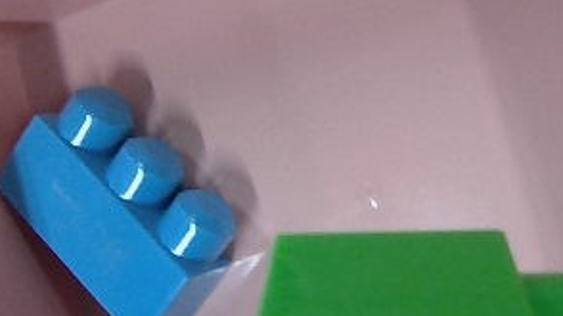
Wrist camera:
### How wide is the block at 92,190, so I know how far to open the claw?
6.3 centimetres

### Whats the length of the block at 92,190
10.2 centimetres

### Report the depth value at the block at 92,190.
35.5 centimetres

